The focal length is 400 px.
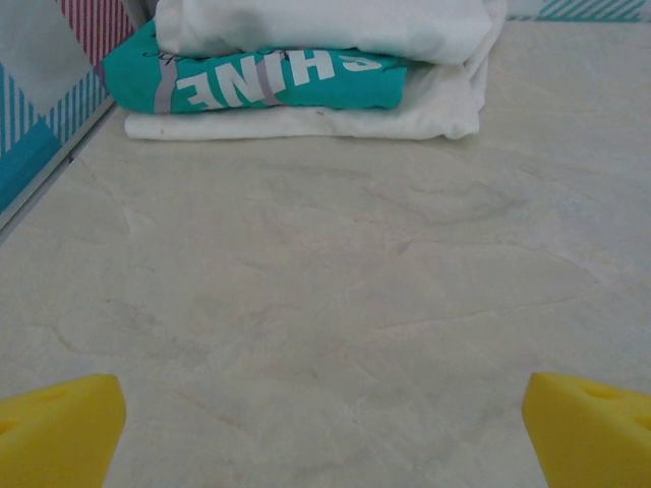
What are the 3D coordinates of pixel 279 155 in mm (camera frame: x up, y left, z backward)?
(65, 29, -288)

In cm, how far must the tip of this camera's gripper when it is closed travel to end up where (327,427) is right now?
9.4

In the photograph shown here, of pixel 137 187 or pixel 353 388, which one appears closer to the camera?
pixel 353 388

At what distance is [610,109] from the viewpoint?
0.288m

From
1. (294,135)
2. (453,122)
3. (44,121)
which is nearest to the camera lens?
(453,122)

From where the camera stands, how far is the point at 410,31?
26.9 centimetres

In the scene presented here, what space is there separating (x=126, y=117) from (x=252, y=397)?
0.776 feet

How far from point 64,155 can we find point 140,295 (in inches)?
7.61

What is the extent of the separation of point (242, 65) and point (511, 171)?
192mm

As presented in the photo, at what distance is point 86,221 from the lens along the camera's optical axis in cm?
26.4

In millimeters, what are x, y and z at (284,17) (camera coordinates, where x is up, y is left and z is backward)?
(158, 25, -275)

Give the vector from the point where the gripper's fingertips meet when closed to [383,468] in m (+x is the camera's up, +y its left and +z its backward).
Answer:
(-0.057, -0.026, -0.071)

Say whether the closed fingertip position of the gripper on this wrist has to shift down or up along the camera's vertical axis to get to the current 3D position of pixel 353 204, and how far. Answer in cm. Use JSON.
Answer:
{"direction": "up", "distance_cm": 6.1}

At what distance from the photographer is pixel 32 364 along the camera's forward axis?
205 mm

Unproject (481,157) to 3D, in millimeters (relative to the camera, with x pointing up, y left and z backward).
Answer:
(60, -110, -270)

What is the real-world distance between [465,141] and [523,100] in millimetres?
69

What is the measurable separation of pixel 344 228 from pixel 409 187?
2.09 inches

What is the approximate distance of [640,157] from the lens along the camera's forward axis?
0.844ft

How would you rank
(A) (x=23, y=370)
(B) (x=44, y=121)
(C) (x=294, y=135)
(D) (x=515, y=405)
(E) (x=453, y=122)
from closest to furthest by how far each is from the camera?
1. (D) (x=515, y=405)
2. (A) (x=23, y=370)
3. (E) (x=453, y=122)
4. (C) (x=294, y=135)
5. (B) (x=44, y=121)

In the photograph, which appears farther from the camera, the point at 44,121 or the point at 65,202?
the point at 44,121

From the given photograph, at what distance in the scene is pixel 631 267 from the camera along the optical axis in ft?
0.688

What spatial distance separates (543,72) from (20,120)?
44.9cm

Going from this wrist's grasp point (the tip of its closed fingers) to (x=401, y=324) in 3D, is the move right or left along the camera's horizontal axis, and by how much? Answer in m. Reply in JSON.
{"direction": "right", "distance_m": 0.040}

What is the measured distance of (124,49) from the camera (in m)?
0.303

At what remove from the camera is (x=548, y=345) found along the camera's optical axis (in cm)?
18.9

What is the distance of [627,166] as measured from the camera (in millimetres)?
253

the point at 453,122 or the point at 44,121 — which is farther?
the point at 44,121
